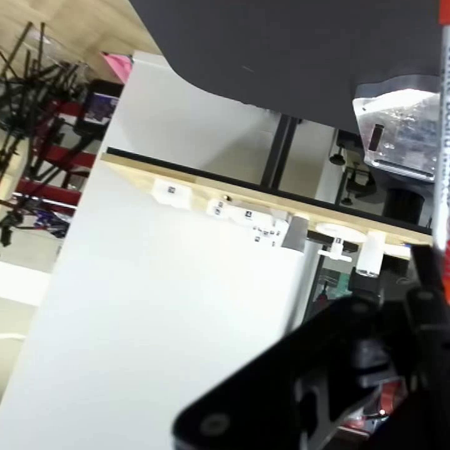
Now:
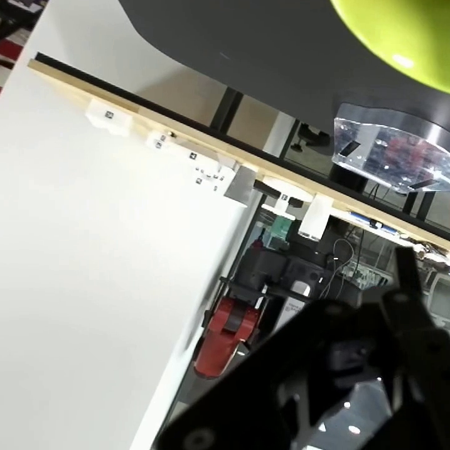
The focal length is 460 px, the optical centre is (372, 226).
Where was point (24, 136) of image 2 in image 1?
[103, 227]
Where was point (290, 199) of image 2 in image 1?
[344, 243]
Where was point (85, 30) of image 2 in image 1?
[145, 126]
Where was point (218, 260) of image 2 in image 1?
[286, 318]
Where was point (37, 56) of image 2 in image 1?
[108, 150]
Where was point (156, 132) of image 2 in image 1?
[214, 199]
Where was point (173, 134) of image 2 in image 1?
[228, 198]
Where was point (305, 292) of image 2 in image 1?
hidden
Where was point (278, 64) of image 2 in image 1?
[294, 60]
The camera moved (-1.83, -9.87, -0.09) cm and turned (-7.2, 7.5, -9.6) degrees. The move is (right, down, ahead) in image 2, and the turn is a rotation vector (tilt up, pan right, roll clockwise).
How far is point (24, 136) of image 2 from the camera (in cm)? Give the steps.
Match in image 1: (103, 227)
Lens distortion: small
Corrected for the turn = (103, 227) rotated by (7.2, -7.5, 9.6) degrees = (20, 111)
Parallax in y = 111 − 136 = -25 px
Pixels from centre = 111 − 226 = -115 px
Depth = (focal length × move down − pixels from centre × move ahead) / parallax = (460 × (-9.87) − (-115) × (-0.09)) / (-25) = (-4540.2 − 10.35) / (-25) = -4550.55 / (-25) = 182.0 cm
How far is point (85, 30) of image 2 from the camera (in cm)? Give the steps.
Match in image 1: (145, 126)
Lens distortion: small
Corrected for the turn = (145, 126) rotated by (7.2, -7.5, 9.6) degrees = (81, 6)
Parallax in y = 6 − 30 = -24 px
Pixels from centre = 6 − 226 = -220 px
Depth = (focal length × move down − pixels from centre × move ahead) / parallax = (460 × (-9.87) − (-220) × (-0.09)) / (-24) = (-4540.2 − 19.8) / (-24) = -4560 / (-24) = 190.0 cm
